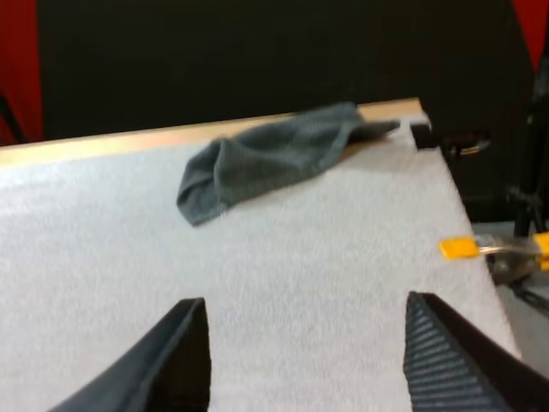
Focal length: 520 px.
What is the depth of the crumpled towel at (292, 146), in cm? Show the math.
Real size ~ 25.9 cm
Endpoints: (178, 194), (362, 117)
Size in pixels = sqrt((362 - 178)**2 + (194 - 117)**2) = 199 px
Depth = focal length * real size / size in pixels = 520 * 25.9 / 199 = 67.7 cm
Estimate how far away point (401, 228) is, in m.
0.556
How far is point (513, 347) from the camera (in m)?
0.433
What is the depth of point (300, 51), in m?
1.065
